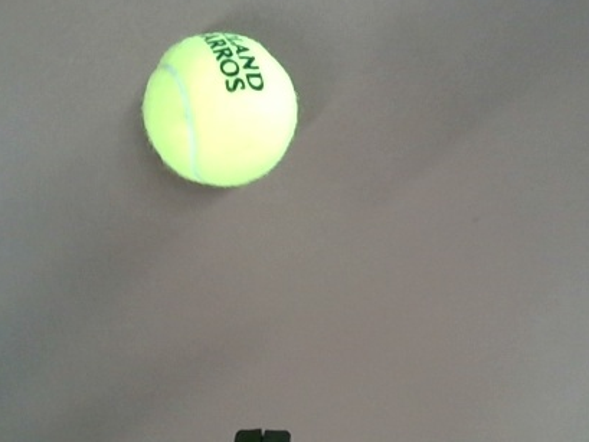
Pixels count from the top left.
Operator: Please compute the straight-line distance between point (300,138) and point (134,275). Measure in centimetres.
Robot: 11.7 cm
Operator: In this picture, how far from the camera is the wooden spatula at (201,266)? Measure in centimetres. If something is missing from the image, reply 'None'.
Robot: None
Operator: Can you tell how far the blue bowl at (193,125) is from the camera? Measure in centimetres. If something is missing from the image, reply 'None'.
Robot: None
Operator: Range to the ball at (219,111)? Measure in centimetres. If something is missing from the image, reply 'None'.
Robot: 23.1 cm
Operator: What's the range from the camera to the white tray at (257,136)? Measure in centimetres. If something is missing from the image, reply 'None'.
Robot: None
